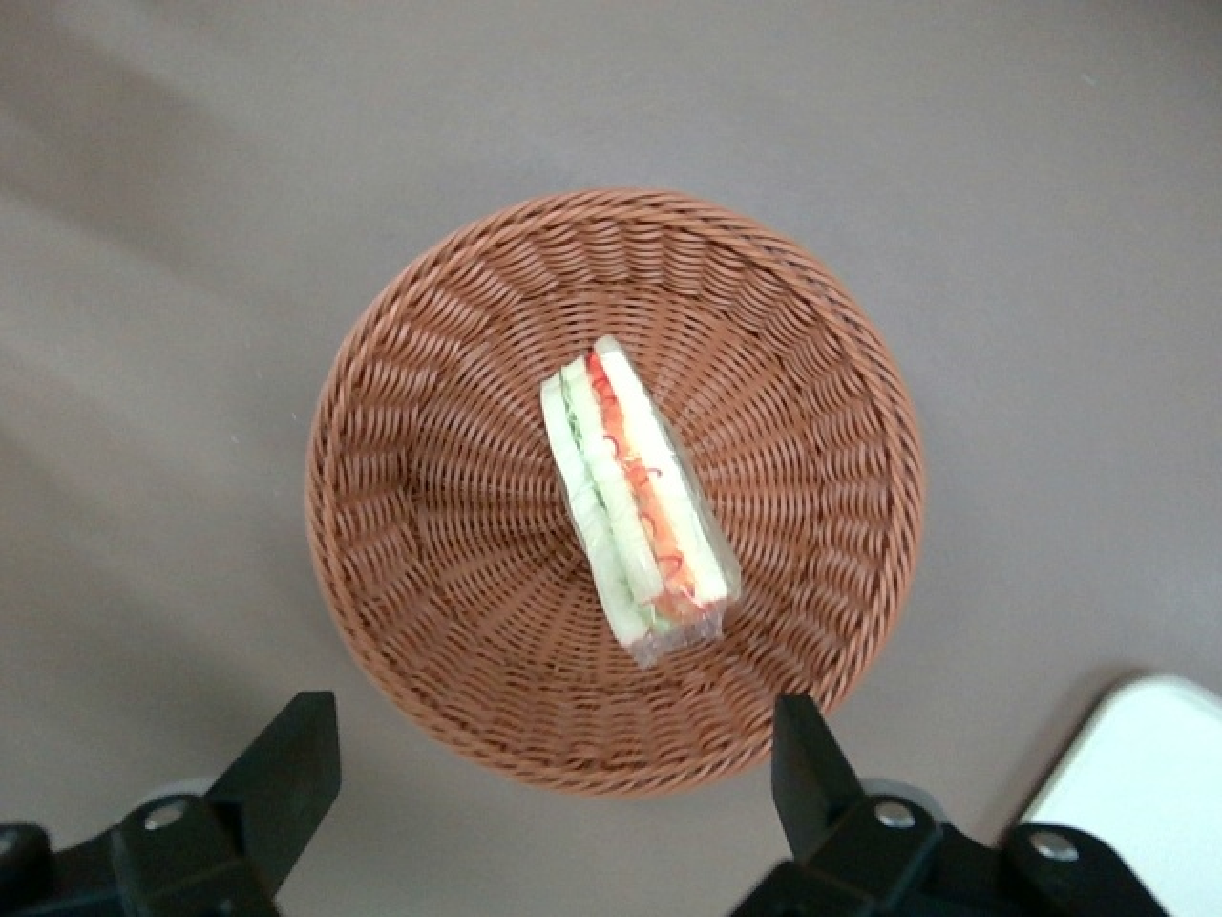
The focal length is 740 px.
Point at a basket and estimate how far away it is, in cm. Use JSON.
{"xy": [422, 574], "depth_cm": 39.7}
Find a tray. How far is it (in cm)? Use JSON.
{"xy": [1154, 784], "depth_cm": 41.9}
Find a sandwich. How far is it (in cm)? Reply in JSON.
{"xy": [636, 503], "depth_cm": 30.3}
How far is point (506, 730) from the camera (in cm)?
37.7
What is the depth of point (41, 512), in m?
0.410
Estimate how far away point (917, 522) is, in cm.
34.5
